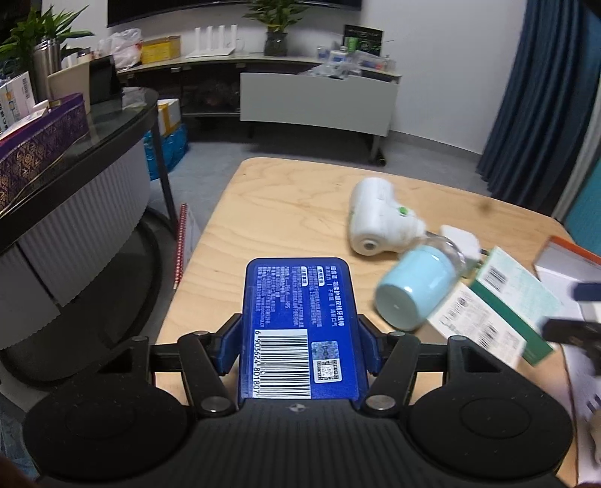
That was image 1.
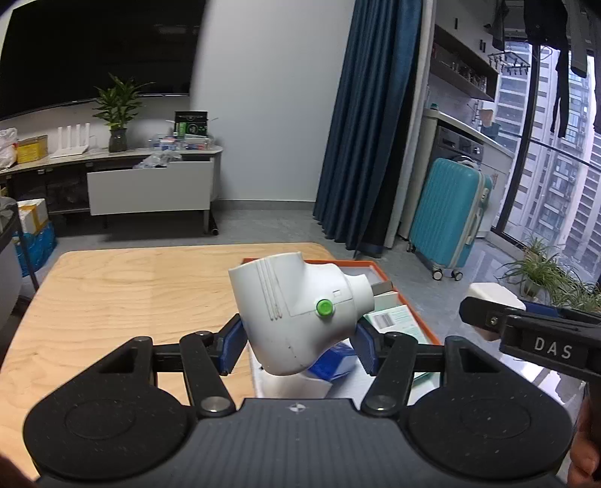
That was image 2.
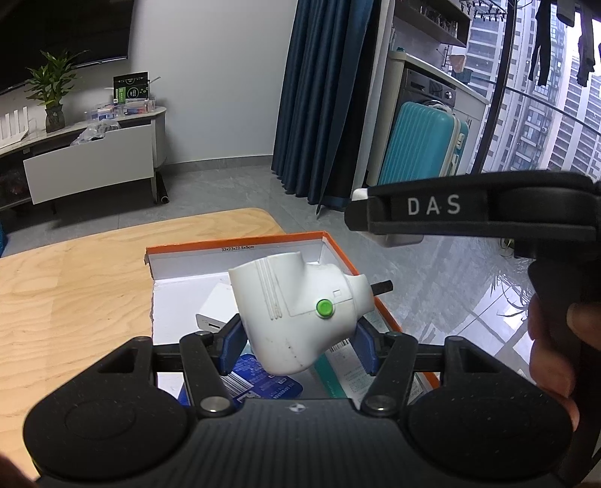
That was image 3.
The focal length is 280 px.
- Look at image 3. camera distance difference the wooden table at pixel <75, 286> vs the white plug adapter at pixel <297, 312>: 5.2 inches
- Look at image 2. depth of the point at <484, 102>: 74.0 inches
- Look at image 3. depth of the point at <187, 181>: 53.6 inches
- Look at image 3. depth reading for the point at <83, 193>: 44.1 inches
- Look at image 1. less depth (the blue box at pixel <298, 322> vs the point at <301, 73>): the blue box at pixel <298, 322>
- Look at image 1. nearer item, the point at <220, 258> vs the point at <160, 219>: the point at <220, 258>
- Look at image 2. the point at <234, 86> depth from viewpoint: 50.3 inches
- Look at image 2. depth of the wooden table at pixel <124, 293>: 13.1 inches
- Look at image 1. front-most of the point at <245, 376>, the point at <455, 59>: the point at <245, 376>
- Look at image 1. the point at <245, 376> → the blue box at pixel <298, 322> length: 1.3 inches
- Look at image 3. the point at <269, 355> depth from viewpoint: 4.8 inches
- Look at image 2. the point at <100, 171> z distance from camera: 37.3 inches
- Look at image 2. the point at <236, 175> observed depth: 61.8 inches
